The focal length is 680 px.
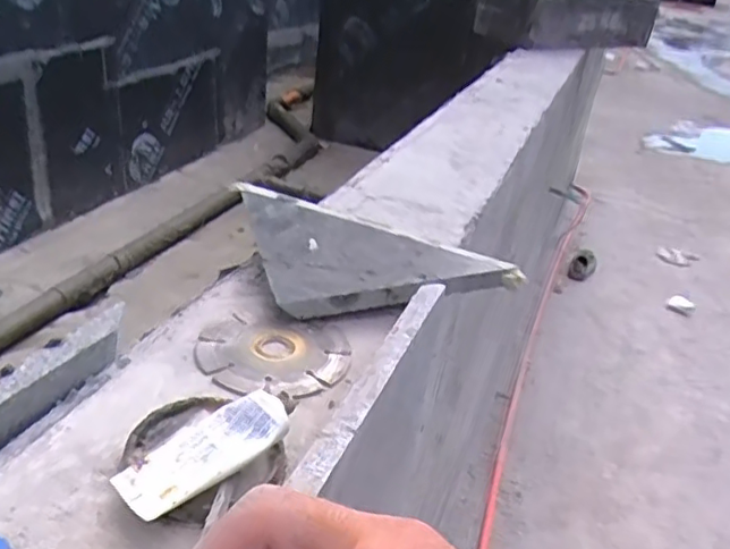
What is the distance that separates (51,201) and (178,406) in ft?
8.086

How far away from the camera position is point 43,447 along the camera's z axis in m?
0.387

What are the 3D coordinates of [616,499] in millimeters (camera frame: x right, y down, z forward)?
(691, 619, 1865)

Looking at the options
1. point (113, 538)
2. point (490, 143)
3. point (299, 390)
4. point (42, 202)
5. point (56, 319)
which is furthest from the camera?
point (42, 202)

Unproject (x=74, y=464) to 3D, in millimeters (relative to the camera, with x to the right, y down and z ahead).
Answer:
(-162, 106, 377)

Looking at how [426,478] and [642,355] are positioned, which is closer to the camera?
[426,478]

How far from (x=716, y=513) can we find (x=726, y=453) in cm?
24.6

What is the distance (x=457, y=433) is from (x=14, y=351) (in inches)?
55.85

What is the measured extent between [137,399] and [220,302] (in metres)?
0.126

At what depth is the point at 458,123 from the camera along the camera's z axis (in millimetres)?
1047

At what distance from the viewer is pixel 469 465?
6.305 feet

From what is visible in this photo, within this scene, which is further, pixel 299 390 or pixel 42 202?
pixel 42 202

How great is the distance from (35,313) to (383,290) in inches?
79.62

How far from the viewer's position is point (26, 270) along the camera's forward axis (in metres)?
2.487

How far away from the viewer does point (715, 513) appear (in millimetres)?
1871

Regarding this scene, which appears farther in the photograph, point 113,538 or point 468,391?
point 468,391

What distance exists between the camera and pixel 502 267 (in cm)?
54.2

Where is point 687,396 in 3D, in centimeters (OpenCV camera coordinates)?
(109.5, 41.4, 230.0)

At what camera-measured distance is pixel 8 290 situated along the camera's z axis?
2404 mm

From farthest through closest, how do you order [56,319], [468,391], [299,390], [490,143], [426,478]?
[56,319]
[468,391]
[426,478]
[490,143]
[299,390]

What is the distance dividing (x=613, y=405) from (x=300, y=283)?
1.946m

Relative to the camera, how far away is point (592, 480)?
1901mm

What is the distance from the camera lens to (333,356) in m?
0.491
